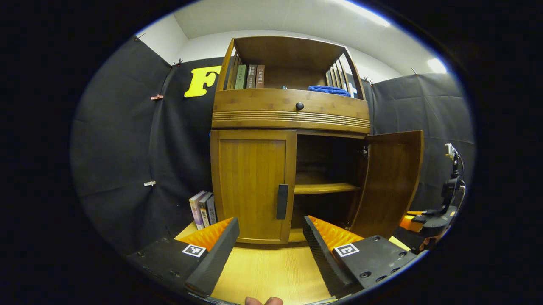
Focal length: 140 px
range to point x=270, y=131: 41.5 centimeters
distance from camera to point x=290, y=56: 59.0 centimeters
point x=320, y=197 depth estimate: 80.5 centimeters
point x=357, y=116 → point x=212, y=172 length: 54.7 centimeters
distance camera to point x=212, y=172: 42.5 centimeters
estimated depth of point x=357, y=116: 38.6 centimeters
nearer to lens (point x=356, y=186 / point x=221, y=62): Point x=356, y=186
